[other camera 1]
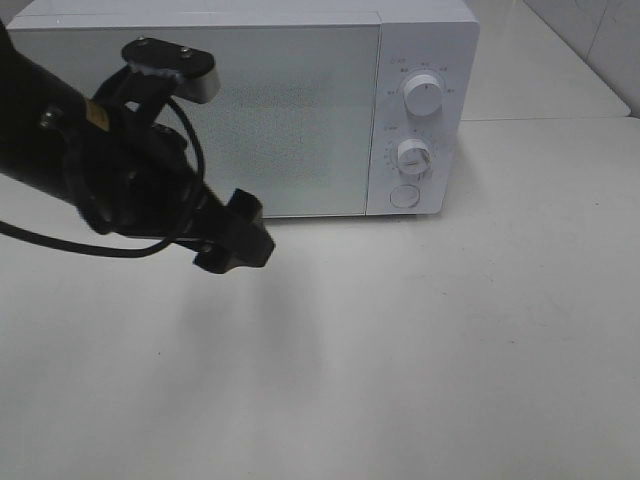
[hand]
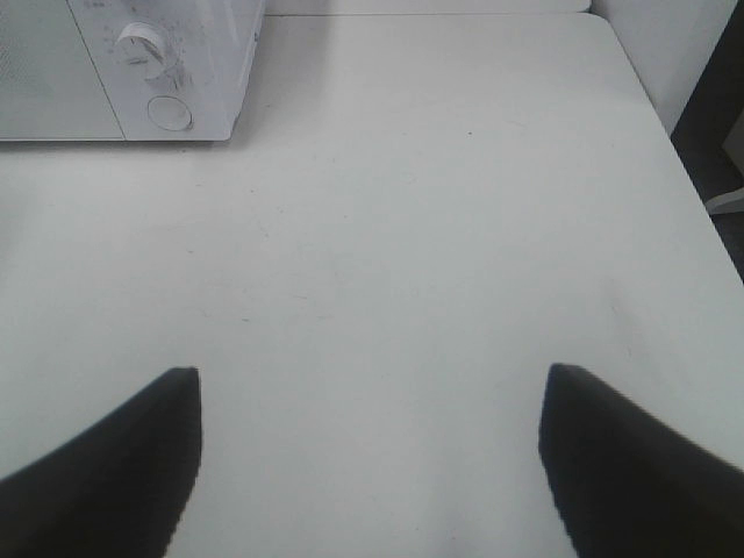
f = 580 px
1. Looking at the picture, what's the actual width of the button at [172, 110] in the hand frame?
3.6 cm
